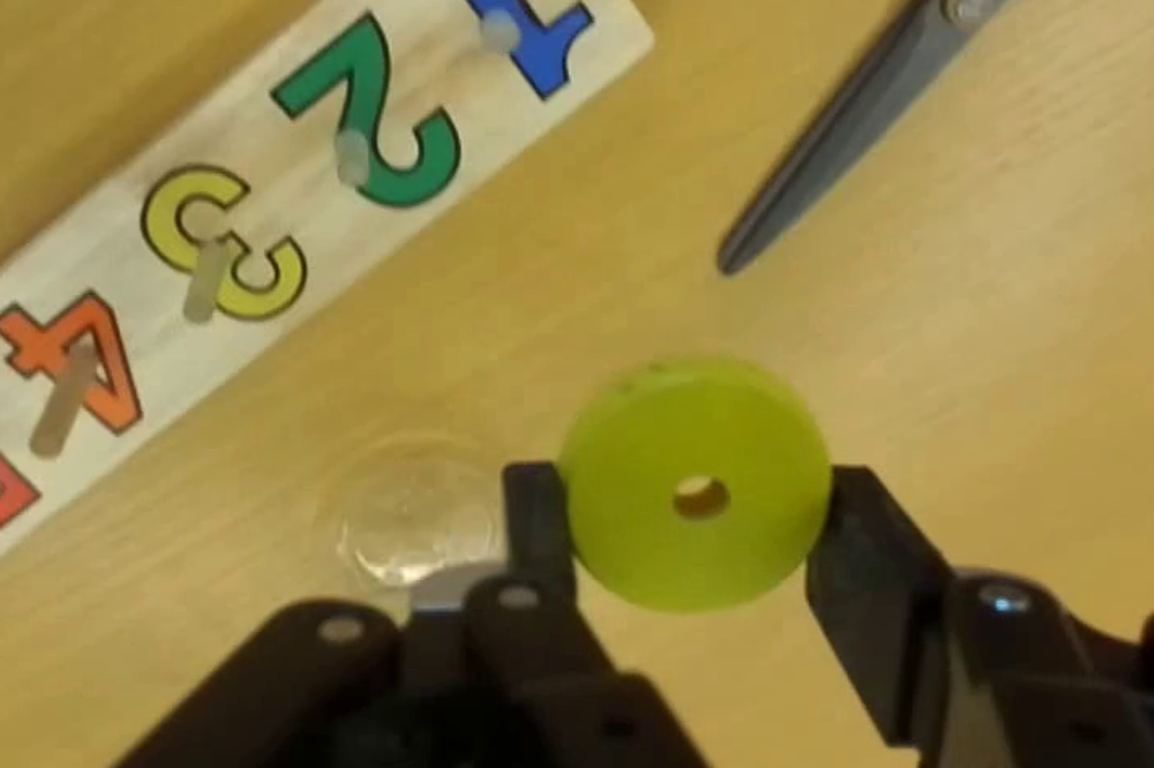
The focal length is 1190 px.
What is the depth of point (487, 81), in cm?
26.3
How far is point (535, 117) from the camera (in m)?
0.268
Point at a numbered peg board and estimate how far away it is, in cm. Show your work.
Location: (381, 70)
Opposite edges: (161, 140), (309, 316)
Apparent size = sqrt((309 - 161)**2 + (316 - 140)**2) = 230 px
Actual size ~ 5.3 cm
Depth = focal length * actual size / apparent size = 1190 * 5.3 / 230 = 27.4 cm
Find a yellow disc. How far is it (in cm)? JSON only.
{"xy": [691, 464], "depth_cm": 15.5}
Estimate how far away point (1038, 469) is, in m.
0.345
